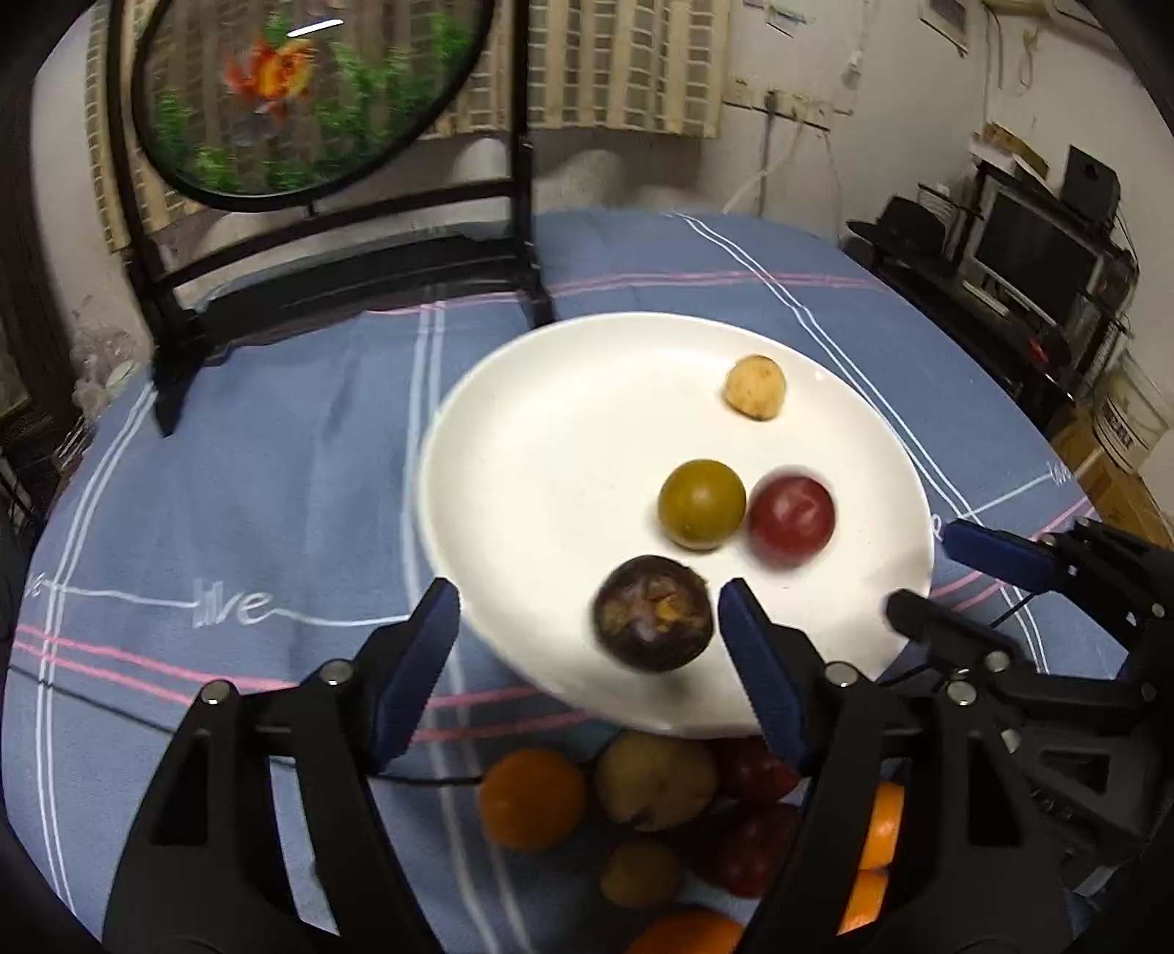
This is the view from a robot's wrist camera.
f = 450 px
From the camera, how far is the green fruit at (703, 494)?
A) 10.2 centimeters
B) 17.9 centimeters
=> B
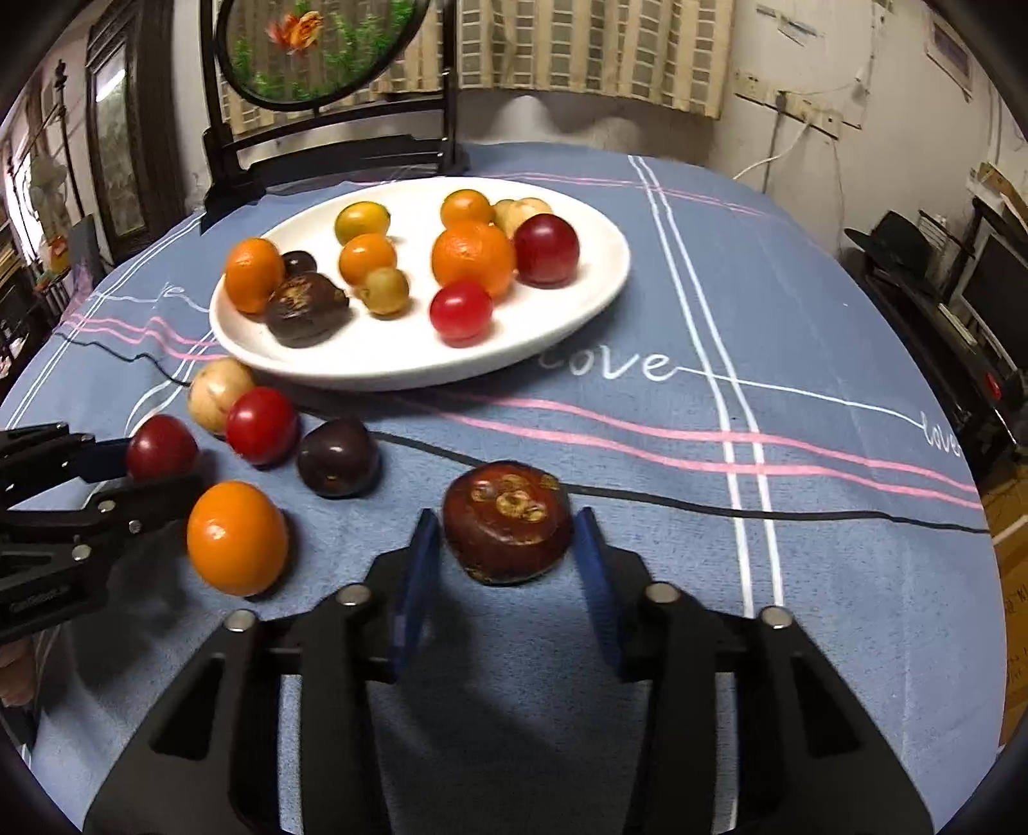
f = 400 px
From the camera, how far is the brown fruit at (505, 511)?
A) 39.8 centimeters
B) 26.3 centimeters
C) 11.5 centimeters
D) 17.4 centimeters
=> C
